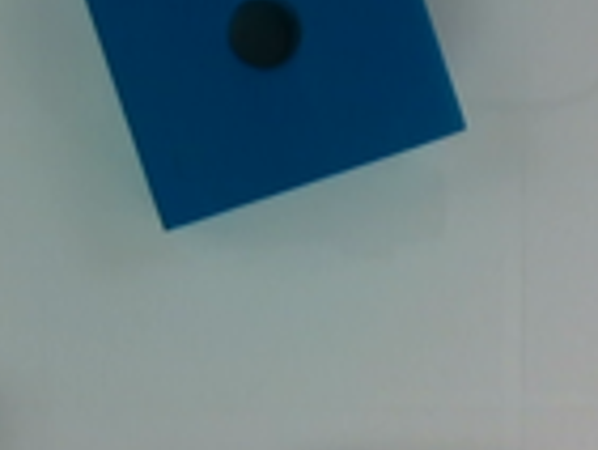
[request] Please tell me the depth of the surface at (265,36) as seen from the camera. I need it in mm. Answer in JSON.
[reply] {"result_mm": 292}
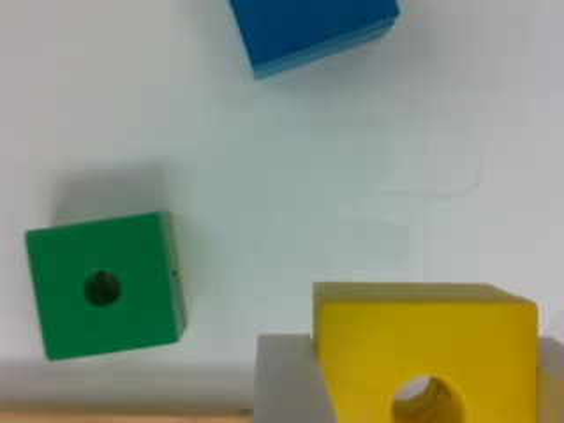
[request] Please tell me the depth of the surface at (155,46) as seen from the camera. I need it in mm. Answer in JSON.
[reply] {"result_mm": 266}
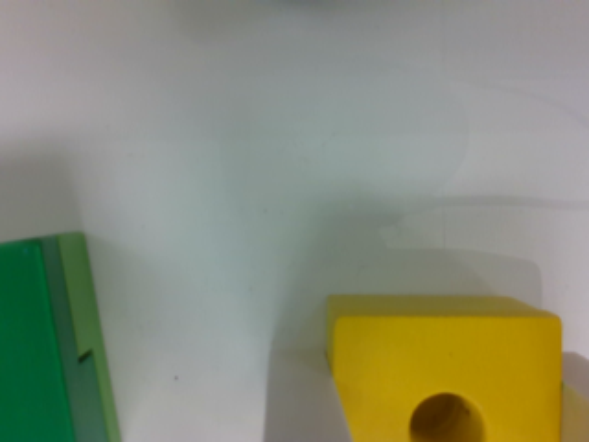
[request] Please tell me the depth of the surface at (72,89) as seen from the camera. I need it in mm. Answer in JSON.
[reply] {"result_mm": 148}
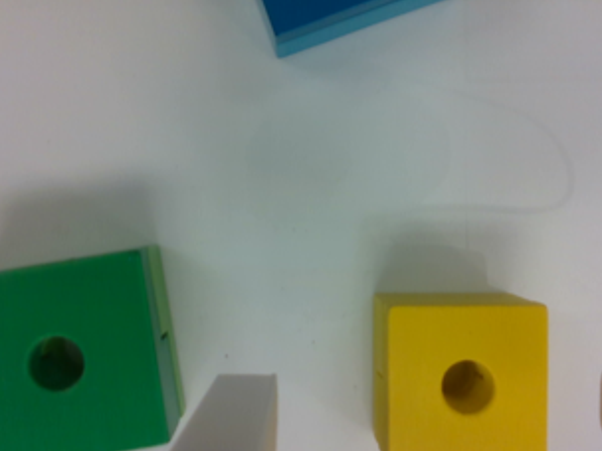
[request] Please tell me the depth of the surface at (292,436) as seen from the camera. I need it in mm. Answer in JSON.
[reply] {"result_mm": 218}
